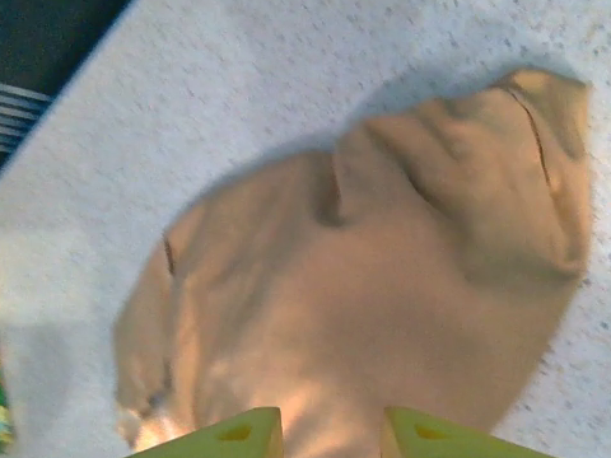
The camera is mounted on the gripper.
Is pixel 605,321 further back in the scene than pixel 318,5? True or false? false
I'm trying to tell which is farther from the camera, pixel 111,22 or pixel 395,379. pixel 111,22
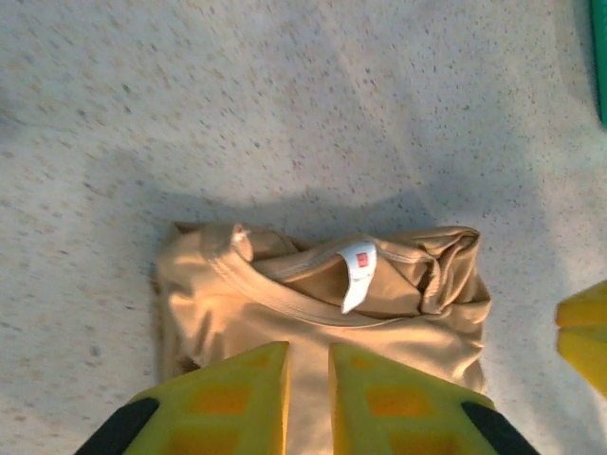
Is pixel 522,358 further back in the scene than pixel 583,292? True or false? true
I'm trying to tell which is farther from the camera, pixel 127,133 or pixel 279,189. pixel 279,189
